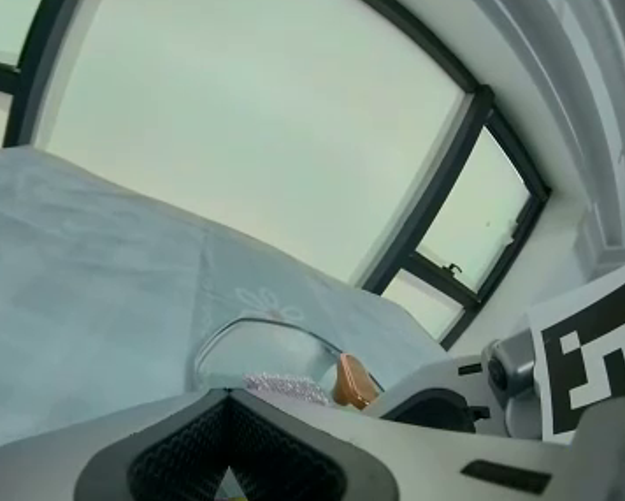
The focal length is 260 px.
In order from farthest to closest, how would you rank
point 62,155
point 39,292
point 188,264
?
point 62,155 > point 188,264 > point 39,292

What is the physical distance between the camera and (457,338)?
1743 millimetres

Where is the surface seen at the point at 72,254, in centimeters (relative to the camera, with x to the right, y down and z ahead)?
(-30.0, 0.3, 24.7)

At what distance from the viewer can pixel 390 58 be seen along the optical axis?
103.0cm

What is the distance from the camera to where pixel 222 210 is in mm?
1032

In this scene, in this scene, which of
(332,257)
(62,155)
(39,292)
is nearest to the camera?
(39,292)

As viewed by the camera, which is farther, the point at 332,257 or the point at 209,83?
the point at 332,257

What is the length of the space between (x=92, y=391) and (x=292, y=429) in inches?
7.12

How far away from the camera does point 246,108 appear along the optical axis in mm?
918

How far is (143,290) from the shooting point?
28.2 cm

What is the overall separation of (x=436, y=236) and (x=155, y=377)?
4.785ft

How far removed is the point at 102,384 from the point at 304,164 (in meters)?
1.044

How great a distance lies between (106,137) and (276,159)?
68.3 centimetres

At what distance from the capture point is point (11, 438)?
71mm

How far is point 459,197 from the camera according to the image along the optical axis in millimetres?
1367

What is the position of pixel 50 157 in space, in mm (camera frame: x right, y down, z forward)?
(-646, -256, 440)

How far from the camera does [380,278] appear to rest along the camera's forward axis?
1308 millimetres

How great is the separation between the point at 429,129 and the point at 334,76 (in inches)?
20.35

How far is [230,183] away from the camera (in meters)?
1.005

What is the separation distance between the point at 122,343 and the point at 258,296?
0.899 feet

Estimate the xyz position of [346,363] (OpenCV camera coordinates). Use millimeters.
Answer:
(40, 119, 280)

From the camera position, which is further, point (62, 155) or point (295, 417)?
point (62, 155)

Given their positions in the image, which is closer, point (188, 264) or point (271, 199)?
point (188, 264)
